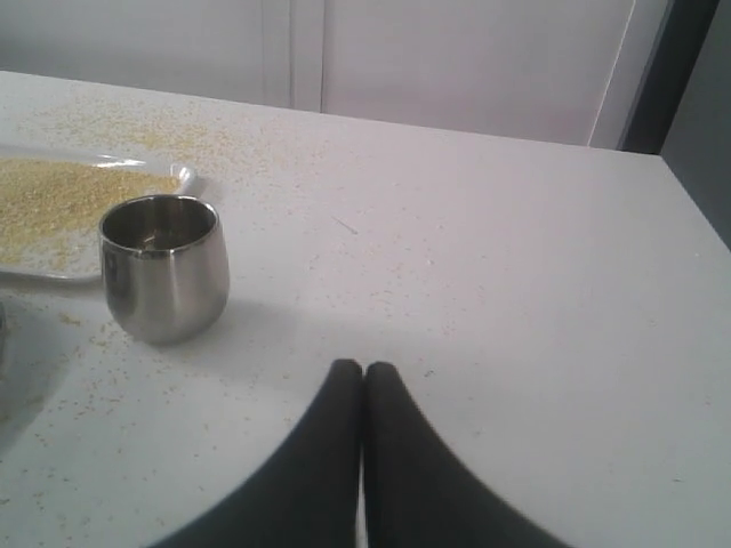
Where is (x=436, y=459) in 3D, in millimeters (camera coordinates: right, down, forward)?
(10, 29, 79)

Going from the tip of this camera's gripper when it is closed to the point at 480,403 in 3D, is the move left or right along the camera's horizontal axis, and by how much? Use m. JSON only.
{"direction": "right", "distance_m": 0.072}

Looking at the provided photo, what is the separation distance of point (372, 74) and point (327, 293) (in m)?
0.704

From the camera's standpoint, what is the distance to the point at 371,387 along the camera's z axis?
0.102m

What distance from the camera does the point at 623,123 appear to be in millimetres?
1014

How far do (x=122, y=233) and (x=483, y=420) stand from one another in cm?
25.1

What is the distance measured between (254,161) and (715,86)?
0.769 m

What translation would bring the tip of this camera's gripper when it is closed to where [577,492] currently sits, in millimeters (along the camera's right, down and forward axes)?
(114, 98, 182)

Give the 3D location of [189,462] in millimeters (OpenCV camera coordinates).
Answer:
(-93, 114, 301)

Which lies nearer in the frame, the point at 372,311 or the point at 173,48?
the point at 372,311

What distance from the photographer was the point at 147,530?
0.271 m

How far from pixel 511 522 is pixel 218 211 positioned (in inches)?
18.71

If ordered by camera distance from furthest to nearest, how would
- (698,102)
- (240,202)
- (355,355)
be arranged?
(698,102) → (240,202) → (355,355)

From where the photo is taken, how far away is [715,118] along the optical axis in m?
0.916

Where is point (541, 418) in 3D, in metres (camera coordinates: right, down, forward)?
(0.107, 0.103, 0.341)

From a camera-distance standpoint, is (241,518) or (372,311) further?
(372,311)

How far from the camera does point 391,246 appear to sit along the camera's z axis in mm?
483

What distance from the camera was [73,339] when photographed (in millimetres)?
367

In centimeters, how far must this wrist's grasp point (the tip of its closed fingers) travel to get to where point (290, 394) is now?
23.5

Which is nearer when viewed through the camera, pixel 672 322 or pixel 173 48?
pixel 672 322

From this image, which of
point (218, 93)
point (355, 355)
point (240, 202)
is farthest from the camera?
point (218, 93)

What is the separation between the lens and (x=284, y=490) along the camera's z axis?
70 millimetres

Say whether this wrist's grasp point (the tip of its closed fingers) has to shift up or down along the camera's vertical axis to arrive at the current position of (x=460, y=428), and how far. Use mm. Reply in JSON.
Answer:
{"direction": "down", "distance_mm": 74}

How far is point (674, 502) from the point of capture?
0.300m

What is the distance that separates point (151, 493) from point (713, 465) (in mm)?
306

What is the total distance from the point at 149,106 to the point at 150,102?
0.015 meters

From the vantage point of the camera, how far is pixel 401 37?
98.9 centimetres
